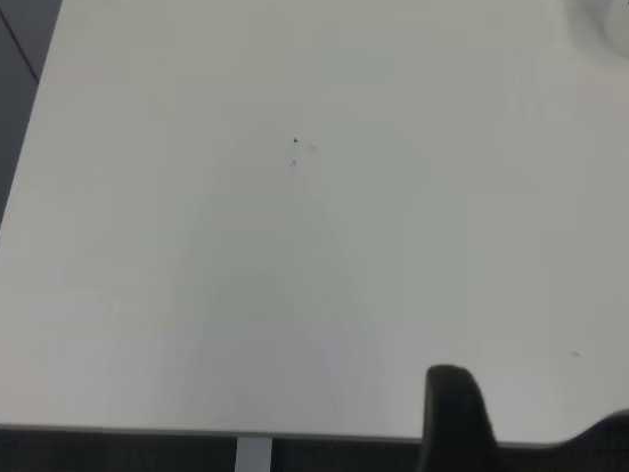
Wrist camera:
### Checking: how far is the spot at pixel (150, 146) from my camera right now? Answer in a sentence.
Measured from the camera, the spot at pixel (150, 146) is 57.1 centimeters away.

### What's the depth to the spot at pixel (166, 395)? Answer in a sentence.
Looking through the camera, the spot at pixel (166, 395) is about 47.9 centimeters away.

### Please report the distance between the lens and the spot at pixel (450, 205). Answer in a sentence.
From the viewpoint of this photo, the spot at pixel (450, 205) is 53.7 centimeters away.

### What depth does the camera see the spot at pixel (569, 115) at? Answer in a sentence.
Relative to the camera, the spot at pixel (569, 115) sits at a depth of 57.1 centimeters.

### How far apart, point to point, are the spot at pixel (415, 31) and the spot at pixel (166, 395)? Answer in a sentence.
The spot at pixel (166, 395) lies at a distance from the spot at pixel (415, 31) of about 37.1 centimeters.

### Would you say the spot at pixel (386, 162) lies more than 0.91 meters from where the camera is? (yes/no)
no

